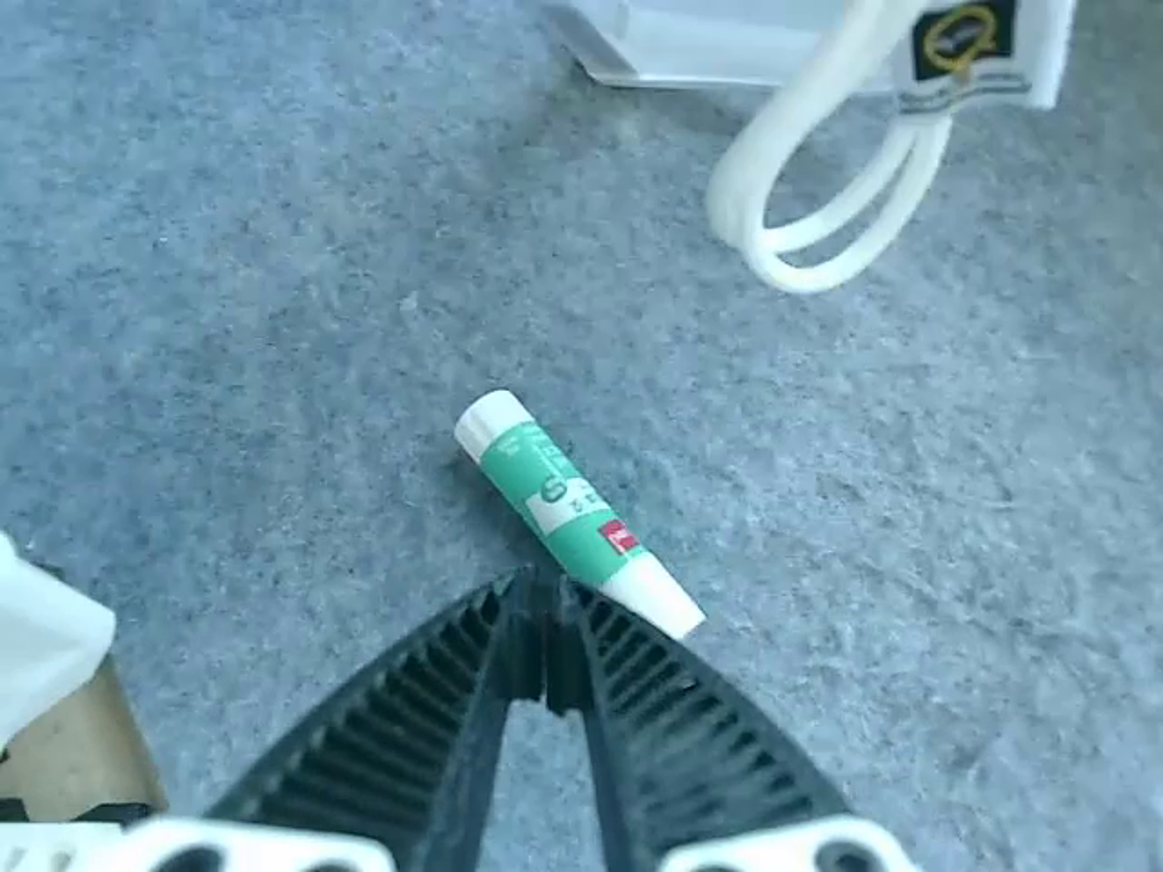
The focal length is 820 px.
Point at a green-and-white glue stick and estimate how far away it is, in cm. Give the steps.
Position in the image: (531, 471)
Edge pixels: (547, 547), (602, 499)
Apparent span = √((602 - 547)² + (547 - 499)²) = 73 px
Physical span ≈ 1.9 cm
Distance from the camera = focal length · physical span / apparent span = 820 · 1.9 / 73 = 21.3 cm
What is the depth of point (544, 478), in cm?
21.0
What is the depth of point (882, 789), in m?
0.203
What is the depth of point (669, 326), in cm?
25.9
